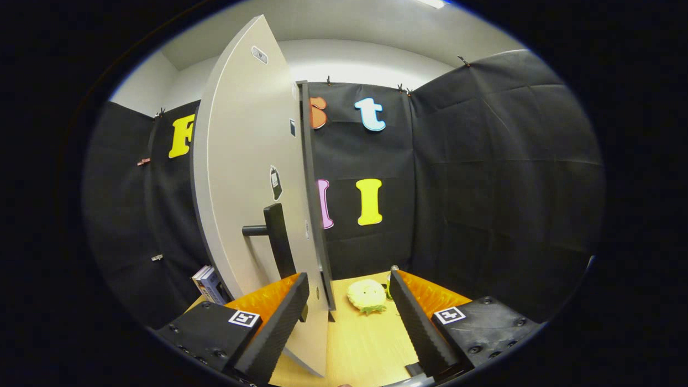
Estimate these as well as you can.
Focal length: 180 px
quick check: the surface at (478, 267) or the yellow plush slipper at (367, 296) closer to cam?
The yellow plush slipper at (367, 296).
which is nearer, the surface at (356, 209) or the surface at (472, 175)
The surface at (472, 175).
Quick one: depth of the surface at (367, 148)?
Roughly 44.1in.
